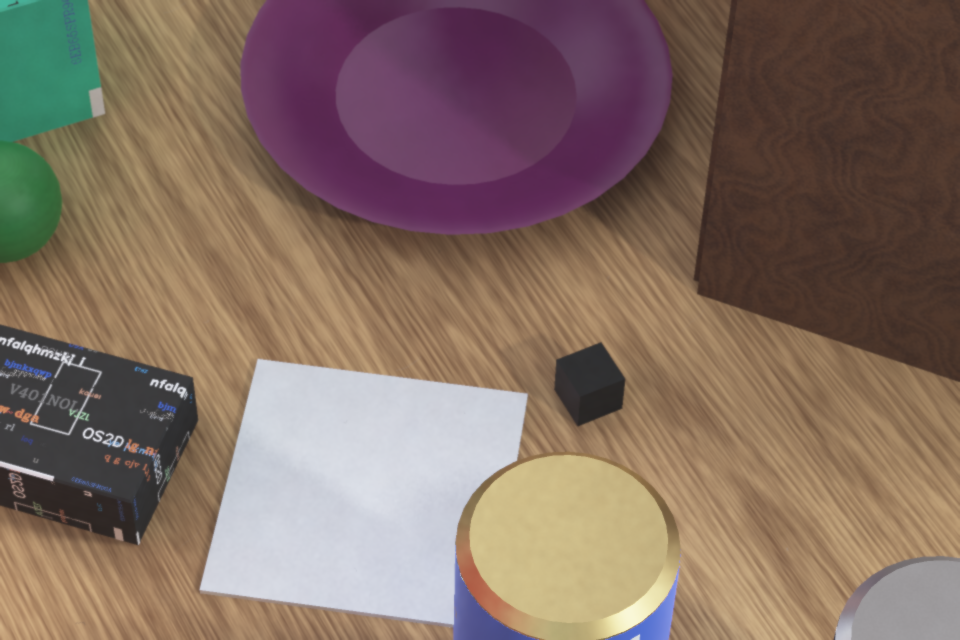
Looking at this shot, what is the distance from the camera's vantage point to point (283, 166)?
0.951m

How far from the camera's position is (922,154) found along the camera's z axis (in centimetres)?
83.7

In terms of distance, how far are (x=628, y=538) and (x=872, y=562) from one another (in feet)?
0.557

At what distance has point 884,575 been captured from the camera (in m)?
0.723

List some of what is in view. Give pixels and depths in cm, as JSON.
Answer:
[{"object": "tile", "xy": [355, 490], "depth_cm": 88.1}, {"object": "plate", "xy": [456, 104], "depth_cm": 99.2}]

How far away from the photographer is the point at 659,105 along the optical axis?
0.974m

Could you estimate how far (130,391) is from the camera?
87.4 cm

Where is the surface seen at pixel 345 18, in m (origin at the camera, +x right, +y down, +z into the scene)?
(-0.055, -0.122, 1.013)

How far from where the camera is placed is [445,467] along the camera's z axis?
888 millimetres

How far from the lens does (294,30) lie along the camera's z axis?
1002 millimetres

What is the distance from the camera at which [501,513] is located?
2.406 feet

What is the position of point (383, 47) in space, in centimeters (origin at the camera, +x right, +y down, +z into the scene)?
(-3.9, -11.0, 101.0)

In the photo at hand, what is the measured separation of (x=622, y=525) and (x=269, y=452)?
198mm

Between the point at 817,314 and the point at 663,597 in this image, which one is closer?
the point at 663,597

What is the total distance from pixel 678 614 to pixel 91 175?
294 millimetres

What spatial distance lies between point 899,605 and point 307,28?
1.308ft

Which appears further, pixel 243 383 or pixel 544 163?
pixel 544 163

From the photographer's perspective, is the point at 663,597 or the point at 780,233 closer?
the point at 663,597
